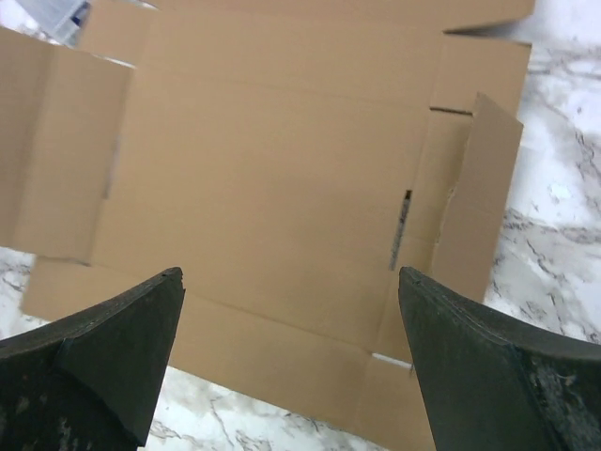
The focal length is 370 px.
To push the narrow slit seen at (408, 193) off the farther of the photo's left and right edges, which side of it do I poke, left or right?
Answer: Right.
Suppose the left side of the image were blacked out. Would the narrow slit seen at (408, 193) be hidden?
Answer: No.
